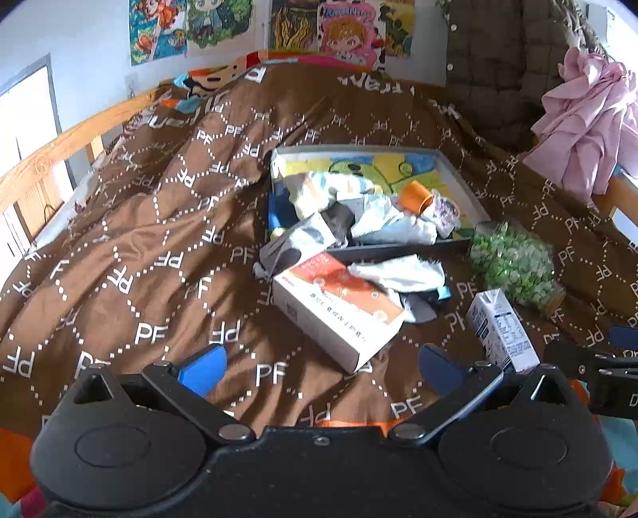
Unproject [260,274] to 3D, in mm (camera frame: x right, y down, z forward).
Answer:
(-78, 0, 367)

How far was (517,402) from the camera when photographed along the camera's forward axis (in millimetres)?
64

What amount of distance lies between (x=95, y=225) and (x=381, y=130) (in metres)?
0.57

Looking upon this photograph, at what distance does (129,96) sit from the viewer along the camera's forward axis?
87.7cm

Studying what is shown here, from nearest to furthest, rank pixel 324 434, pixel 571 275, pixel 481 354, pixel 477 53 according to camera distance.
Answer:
pixel 324 434 → pixel 481 354 → pixel 571 275 → pixel 477 53

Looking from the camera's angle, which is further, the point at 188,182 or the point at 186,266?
the point at 188,182

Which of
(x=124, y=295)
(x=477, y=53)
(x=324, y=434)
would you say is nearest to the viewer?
(x=324, y=434)

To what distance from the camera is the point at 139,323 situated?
0.26m

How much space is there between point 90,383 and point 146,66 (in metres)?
1.30

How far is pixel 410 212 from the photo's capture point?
45.2 cm

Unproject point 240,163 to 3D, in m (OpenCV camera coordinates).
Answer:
(-0.142, -0.193, 0.480)

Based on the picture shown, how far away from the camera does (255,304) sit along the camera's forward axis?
1.137ft

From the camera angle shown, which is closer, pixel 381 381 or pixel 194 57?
pixel 381 381

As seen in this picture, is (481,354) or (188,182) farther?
(188,182)

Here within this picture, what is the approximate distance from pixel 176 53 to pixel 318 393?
48.39 inches

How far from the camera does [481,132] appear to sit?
692 millimetres

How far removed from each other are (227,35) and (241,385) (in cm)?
115.1

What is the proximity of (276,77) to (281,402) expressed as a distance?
70.1 cm

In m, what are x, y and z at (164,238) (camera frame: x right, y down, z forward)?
(-0.198, -0.045, 0.334)

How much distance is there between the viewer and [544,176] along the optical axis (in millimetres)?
470

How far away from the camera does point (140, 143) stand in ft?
1.75

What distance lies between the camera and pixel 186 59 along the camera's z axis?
828 millimetres

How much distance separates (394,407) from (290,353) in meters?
0.12
